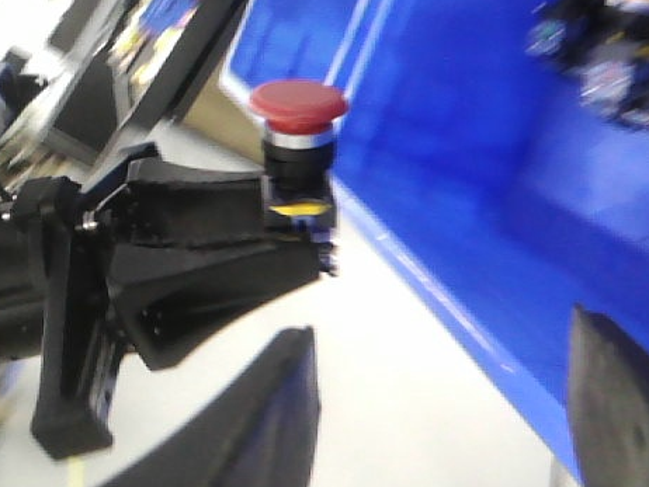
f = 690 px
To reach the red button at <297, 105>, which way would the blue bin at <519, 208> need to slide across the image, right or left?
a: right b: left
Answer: b
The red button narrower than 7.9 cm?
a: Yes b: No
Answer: a
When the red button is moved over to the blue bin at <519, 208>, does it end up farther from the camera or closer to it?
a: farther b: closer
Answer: a
